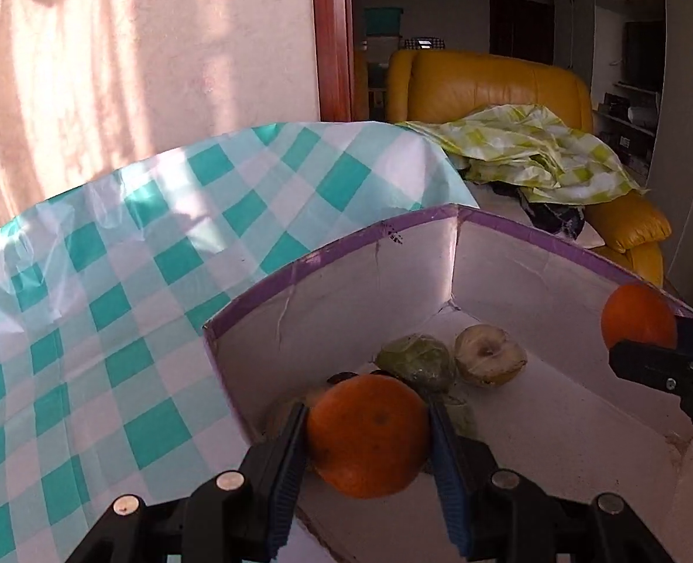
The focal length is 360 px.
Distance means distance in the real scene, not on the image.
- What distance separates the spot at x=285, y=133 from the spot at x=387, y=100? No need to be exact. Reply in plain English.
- approx 94 cm
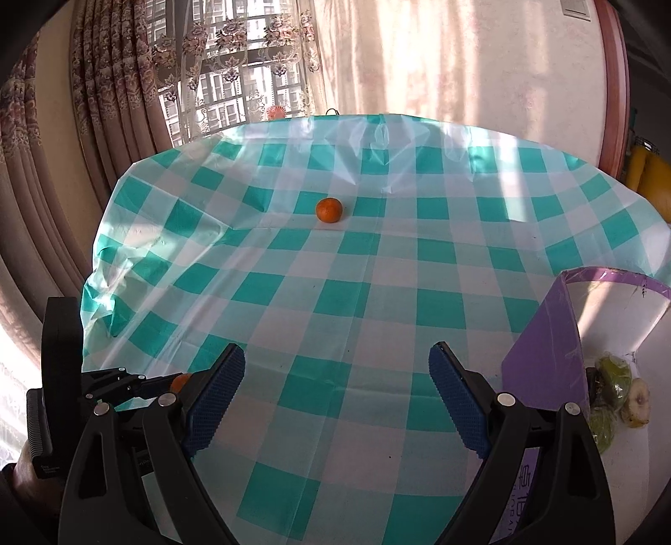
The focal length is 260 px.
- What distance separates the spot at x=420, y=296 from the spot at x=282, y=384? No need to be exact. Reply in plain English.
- approx 18 cm
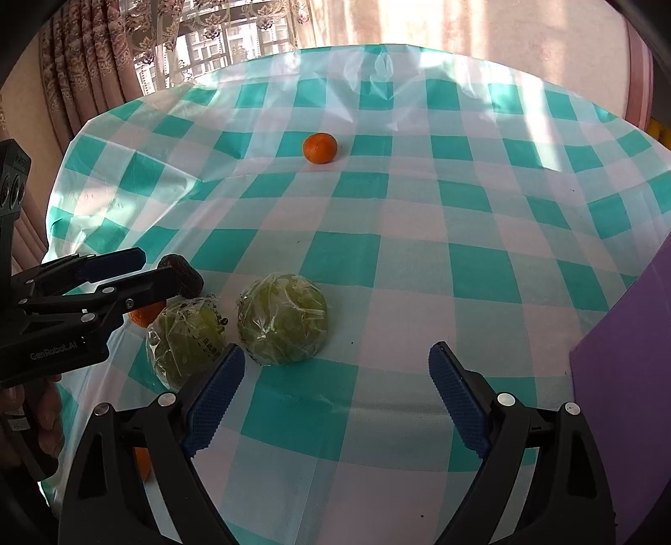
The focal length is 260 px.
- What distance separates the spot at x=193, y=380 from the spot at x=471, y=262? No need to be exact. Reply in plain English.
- approx 19 cm
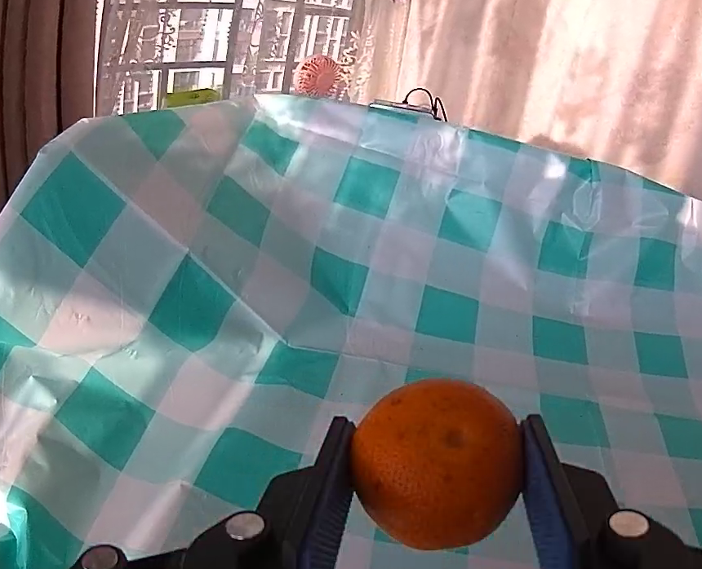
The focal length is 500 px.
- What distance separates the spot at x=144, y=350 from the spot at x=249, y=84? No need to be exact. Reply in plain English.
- approx 115 cm
